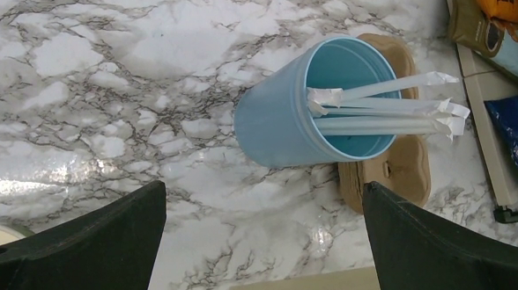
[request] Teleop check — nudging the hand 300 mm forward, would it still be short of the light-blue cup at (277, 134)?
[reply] no
